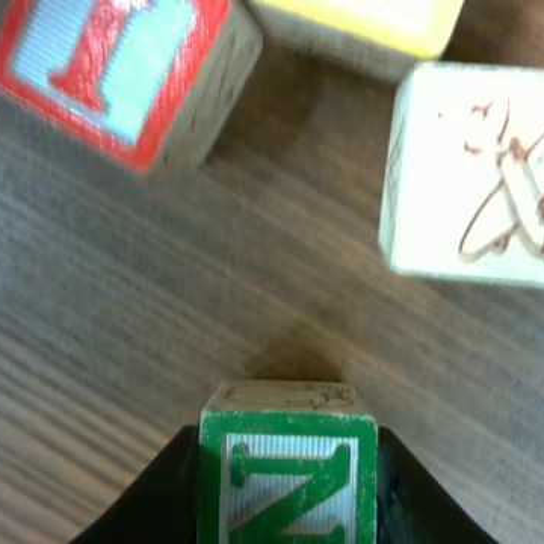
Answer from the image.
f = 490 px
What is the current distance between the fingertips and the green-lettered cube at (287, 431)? 1.9 centimeters
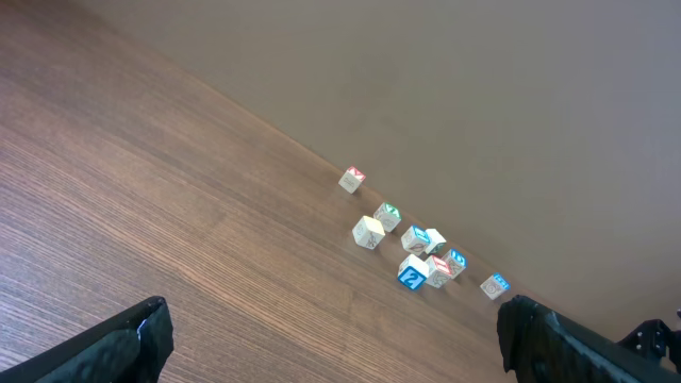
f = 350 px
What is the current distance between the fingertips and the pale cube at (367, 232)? 37.1 centimeters
